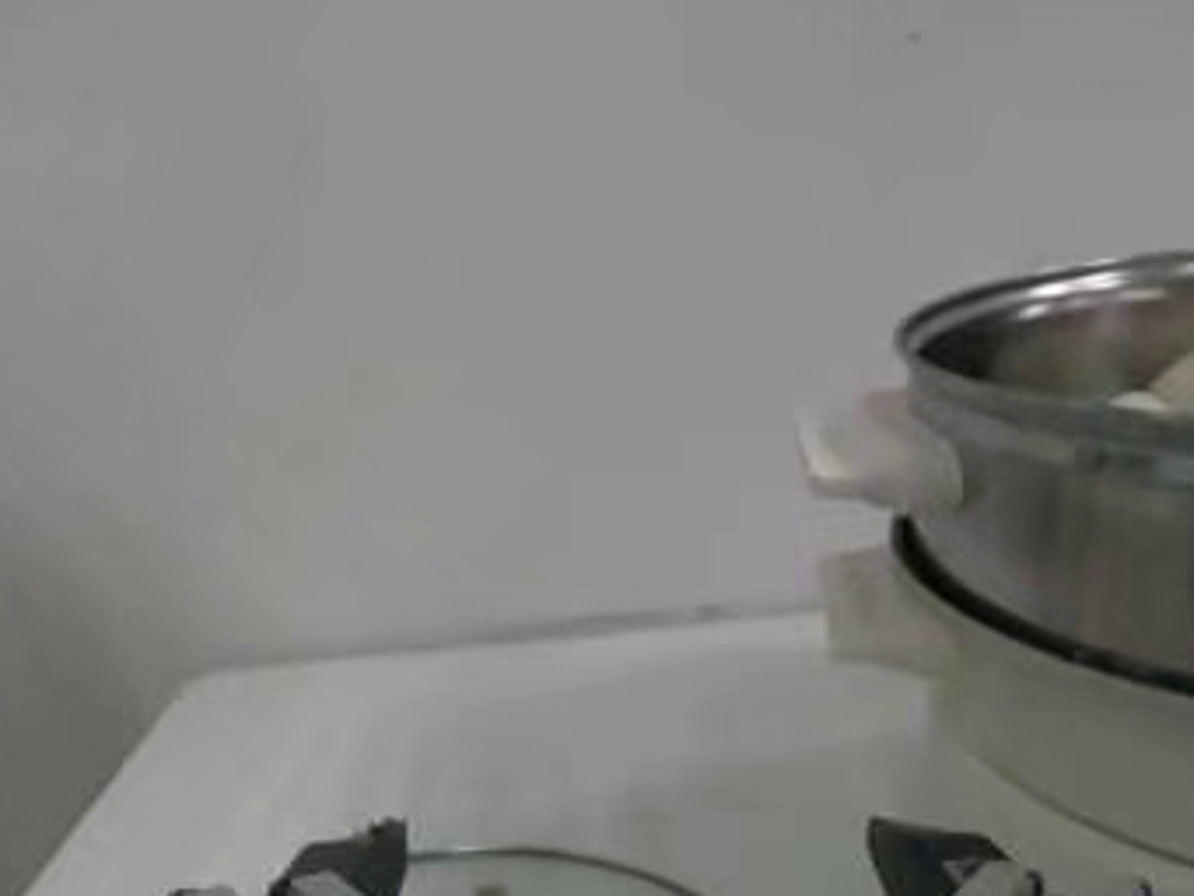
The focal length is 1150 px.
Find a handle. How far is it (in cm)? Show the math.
Pixel: (877, 460)
Edges: (807, 468), (948, 444)
Size in pixels = √((948 − 807)² + (468 − 444)²) = 143 px
True size ≈ 4.3 cm
Distance from the camera = focal length × true size / size in pixels = 1150 × 4.3 / 143 = 34.6 cm
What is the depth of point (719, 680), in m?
0.652
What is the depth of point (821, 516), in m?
0.706
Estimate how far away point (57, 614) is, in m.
0.746
